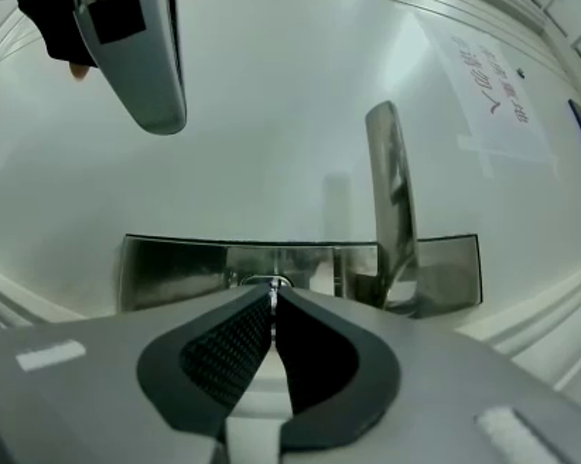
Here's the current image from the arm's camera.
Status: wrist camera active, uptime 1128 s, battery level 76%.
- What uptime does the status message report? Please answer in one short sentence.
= The reported uptime is 1128 s.
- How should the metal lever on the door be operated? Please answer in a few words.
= Grip it and turn it gently.
- point (321, 156) or point (358, 20) nearer to camera
= point (321, 156)
- Work out how far point (392, 239) is from the camera's viewpoint. Report lengths in millimetres.
= 115
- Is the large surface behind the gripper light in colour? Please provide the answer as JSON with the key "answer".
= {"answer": "yes"}
- Work out which of the point near (389, 186) and the lock plate near (167, 270) is closer to the camera.
= point near (389, 186)
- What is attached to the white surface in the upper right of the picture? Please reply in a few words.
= A paper sign with red characters.
